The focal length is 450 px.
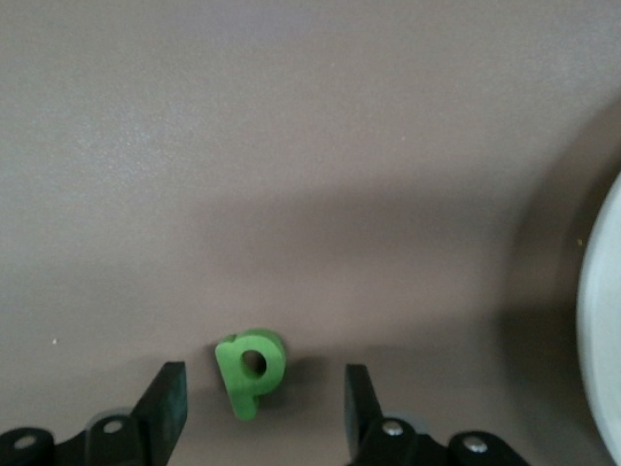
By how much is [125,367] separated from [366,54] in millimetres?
153

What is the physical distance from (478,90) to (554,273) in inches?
2.94

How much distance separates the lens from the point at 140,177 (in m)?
0.17

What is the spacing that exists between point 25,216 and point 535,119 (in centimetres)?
19.7

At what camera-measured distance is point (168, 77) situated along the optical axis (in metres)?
0.16

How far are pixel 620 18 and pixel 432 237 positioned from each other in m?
0.10

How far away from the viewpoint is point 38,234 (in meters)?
0.17

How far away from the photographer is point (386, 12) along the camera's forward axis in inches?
6.29

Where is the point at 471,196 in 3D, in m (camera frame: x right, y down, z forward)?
(0.060, -0.014, 0.167)

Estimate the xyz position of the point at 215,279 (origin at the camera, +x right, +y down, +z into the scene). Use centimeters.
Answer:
(-3.7, 1.8, 17.2)

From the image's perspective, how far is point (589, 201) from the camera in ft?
0.54

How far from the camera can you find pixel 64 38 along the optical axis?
0.529 ft

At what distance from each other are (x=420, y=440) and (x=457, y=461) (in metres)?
0.01

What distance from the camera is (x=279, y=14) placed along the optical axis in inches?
6.30

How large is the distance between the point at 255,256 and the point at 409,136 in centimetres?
7.3

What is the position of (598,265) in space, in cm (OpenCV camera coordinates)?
(9.2, 1.0, 14.3)

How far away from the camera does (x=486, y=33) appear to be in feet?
0.53

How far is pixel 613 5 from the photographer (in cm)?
15.8

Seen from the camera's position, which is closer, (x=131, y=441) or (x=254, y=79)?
(x=131, y=441)

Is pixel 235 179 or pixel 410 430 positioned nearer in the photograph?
pixel 410 430
